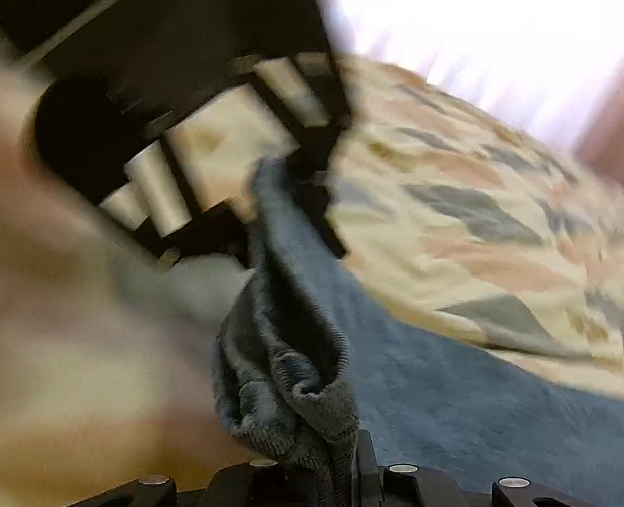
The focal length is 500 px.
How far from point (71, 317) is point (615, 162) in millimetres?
2416

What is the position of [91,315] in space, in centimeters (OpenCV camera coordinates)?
(-11.0, 2.8, 23.7)

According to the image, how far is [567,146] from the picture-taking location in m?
2.044

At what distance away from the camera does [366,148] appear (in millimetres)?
720

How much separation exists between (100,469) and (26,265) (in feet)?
0.376

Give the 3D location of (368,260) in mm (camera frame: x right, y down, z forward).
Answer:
(49, 6, 443)

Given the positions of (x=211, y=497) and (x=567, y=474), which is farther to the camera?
(x=567, y=474)

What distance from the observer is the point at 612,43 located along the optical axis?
5.798 ft

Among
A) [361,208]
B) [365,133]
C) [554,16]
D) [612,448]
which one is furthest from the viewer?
[554,16]

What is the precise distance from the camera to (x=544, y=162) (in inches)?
48.58

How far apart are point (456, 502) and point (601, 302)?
662 mm

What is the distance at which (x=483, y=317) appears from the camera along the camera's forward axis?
45.0 centimetres

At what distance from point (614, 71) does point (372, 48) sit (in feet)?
3.473

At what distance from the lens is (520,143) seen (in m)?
1.215

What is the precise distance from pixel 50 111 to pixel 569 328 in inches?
20.58

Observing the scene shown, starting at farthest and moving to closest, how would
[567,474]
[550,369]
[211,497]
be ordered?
[550,369] → [567,474] → [211,497]

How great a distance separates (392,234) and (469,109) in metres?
0.908

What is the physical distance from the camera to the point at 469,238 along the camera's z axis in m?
0.599

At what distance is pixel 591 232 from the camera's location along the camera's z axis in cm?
88.8

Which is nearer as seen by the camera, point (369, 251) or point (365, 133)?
point (369, 251)

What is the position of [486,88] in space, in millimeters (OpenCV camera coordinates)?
(694, -692, 1929)

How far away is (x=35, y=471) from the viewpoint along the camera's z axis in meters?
0.166
